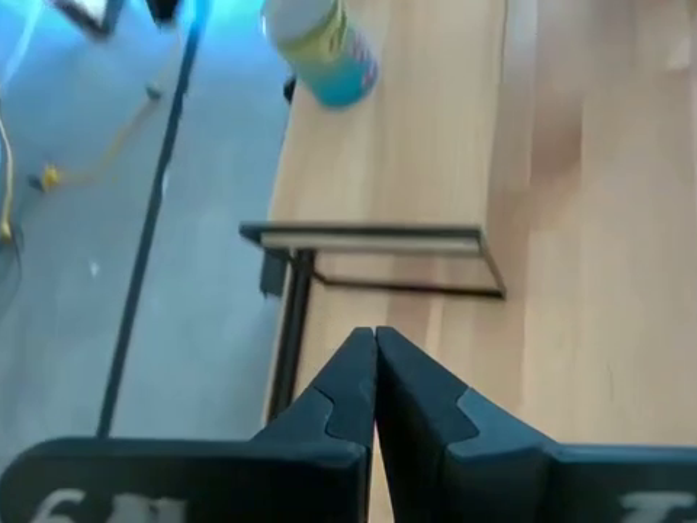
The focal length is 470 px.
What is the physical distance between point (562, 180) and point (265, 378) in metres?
1.220

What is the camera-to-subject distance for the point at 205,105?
6.611 ft

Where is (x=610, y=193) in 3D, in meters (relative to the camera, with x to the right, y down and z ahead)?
(0.255, -0.066, 0.469)

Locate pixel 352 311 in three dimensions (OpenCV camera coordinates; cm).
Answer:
(0.3, 5.7, 54.0)

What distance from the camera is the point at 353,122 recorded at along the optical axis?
16.98 inches

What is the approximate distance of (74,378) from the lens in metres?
1.838

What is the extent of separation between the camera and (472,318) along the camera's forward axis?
486 millimetres

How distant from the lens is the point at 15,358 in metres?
2.018

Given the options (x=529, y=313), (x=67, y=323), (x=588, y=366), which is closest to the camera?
(x=588, y=366)

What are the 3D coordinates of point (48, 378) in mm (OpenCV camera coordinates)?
(-1262, 491, 1898)

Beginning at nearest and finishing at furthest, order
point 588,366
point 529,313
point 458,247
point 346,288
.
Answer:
point 458,247 → point 588,366 → point 529,313 → point 346,288

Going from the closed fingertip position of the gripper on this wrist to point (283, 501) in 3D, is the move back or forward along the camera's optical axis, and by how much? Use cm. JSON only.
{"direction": "back", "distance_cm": 7.4}

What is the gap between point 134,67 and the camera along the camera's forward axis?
2.309 meters

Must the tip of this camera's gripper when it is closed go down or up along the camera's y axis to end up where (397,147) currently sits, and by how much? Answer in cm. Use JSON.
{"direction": "up", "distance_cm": 11.8}

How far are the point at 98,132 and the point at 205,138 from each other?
724mm

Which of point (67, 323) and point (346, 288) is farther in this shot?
point (67, 323)

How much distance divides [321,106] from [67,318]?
1960 millimetres

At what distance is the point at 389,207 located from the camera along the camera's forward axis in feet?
1.286

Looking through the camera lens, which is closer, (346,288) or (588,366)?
(588,366)

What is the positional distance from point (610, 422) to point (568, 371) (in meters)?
0.052

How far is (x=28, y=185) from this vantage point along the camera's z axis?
2.374m

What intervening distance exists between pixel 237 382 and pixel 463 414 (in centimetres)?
157.4

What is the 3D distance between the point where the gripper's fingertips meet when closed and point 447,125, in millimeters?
322

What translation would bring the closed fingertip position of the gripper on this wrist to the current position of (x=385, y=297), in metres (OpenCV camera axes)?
(0.035, 0.020, 0.420)

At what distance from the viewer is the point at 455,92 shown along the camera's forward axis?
400mm

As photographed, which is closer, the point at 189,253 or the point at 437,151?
the point at 437,151

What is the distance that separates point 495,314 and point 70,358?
1.947 meters
